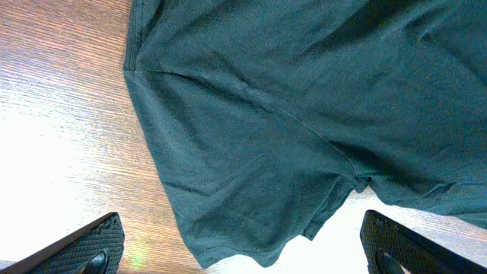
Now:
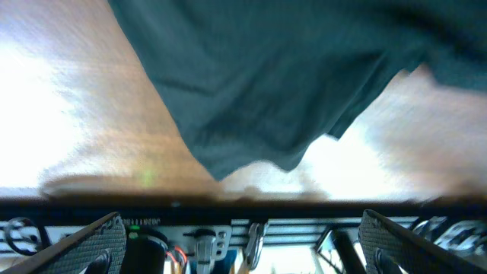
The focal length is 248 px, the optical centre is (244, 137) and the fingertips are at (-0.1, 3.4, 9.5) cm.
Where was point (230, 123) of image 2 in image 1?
[219, 219]
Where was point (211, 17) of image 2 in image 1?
[214, 145]
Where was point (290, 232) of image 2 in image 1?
out of view
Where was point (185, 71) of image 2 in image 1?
[189, 177]
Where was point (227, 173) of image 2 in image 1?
[213, 263]
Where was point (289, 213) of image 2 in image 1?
out of view
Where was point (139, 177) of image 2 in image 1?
[134, 260]
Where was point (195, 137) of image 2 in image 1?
[190, 228]
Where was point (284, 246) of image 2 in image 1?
out of view
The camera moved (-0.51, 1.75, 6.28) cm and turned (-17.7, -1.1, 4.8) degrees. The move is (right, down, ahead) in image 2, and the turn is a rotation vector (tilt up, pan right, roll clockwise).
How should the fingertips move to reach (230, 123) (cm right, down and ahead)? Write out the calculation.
Match in image 1: (219, 219)
Lens distortion: small
Without the rotation = (219, 219) rotated by (17.7, 1.1, -4.8) degrees = (228, 141)
Shift in y = 141 - 123 = 18 px
Pixels from centre = 141 - 137 = 4 px
Depth = (focal length * move down - pixels from centre * move ahead) / shift = (248 * 1.75 - 4 * 6.28) / 18 = (434 - 25.12) / 18 = 408.88 / 18 = 22.7 cm
Right of the camera = (x - centre x) * depth / focal length = (230 - 244) * 22.7 / 248 = -1.3 cm
Down from the camera = (y - centre y) * depth / focal length = (123 - 137) * 22.7 / 248 = -1.3 cm
From the fingertips = (right, down, depth) - fingertips = (-1.3, -1.3, 22.7) - (-0.1, 3.4, 9.5) = (-1.2, -4.7, 13.2) cm
Between the fingers? no
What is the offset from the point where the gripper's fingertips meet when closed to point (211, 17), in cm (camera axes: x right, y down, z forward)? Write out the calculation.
Match in image 1: (214, 145)
Lens distortion: small
Without the rotation = (214, 145) rotated by (17.7, 1.1, -4.8) degrees = (215, 69)
Shift in y = 69 - 17 = 52 px
Pixels from centre = 69 - 137 = -68 px
Depth = (focal length * move down - pixels from centre * move ahead) / shift = (248 * 1.75 - (-68) * 6.28) / 52 = (434 - (-427.04)) / 52 = 861.04 / 52 = 16.6 cm
Right of the camera = (x - centre x) * depth / focal length = (211 - 244) * 16.6 / 248 = -2.2 cm
Down from the camera = (y - centre y) * depth / focal length = (17 - 137) * 16.6 / 248 = -8.0 cm
From the fingertips = (right, down, depth) - fingertips = (-2.2, -8.0, 16.6) - (-0.1, 3.4, 9.5) = (-2.1, -11.4, 7.1) cm
Between the fingers? no
